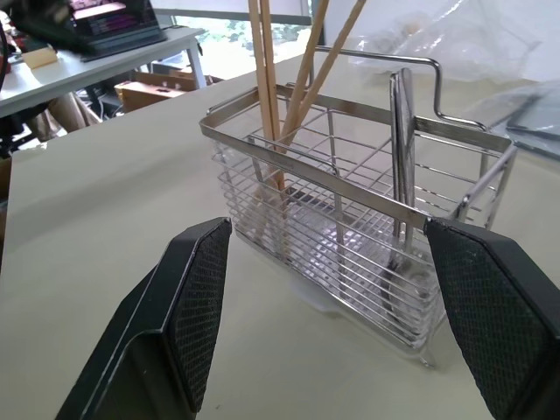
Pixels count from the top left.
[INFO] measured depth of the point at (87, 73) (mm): 1103
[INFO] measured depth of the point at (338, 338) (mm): 260
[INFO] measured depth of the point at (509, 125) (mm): 451
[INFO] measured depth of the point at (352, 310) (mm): 263
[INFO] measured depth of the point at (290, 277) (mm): 310
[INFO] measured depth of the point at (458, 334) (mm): 81
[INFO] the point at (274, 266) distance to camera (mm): 323
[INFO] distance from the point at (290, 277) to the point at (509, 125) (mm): 372
